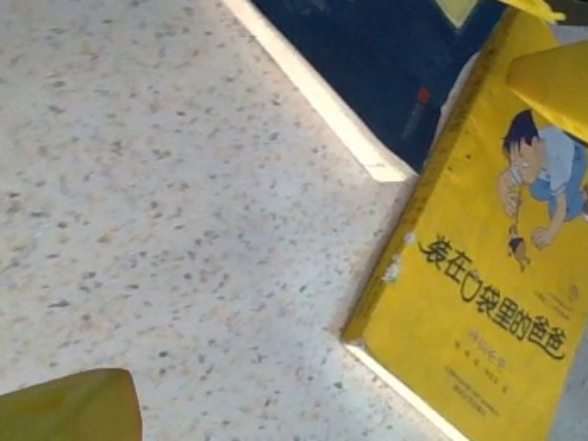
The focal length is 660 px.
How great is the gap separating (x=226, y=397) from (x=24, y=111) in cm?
11.5

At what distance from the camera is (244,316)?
240 mm

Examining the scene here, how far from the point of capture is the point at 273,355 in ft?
0.816

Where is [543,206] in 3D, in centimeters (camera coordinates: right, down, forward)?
(13.3, -0.8, 34.2)

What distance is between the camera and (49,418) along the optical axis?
0.080 metres

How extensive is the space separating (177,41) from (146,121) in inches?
1.16

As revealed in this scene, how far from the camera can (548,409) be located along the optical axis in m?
0.339

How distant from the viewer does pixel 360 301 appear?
0.899 ft

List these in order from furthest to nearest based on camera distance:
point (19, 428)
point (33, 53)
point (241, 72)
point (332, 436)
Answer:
point (332, 436) → point (241, 72) → point (33, 53) → point (19, 428)

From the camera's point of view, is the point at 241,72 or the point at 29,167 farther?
the point at 241,72

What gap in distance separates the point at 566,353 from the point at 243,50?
242mm

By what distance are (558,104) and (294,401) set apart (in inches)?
6.47

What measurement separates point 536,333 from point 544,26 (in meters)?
0.166

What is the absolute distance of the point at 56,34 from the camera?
0.642 feet

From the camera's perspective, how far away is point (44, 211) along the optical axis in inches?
7.70

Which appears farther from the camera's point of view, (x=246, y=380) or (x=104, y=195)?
(x=246, y=380)

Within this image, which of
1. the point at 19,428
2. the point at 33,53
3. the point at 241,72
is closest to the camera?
the point at 19,428

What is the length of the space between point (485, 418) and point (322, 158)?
14.7cm

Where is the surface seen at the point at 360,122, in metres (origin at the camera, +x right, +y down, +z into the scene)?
(0.026, -0.038, 0.253)

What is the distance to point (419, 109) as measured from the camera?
0.897 ft

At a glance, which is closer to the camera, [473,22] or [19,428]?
[19,428]

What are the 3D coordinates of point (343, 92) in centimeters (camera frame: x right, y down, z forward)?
(1.9, -4.9, 24.9)

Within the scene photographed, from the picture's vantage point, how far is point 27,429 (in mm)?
78
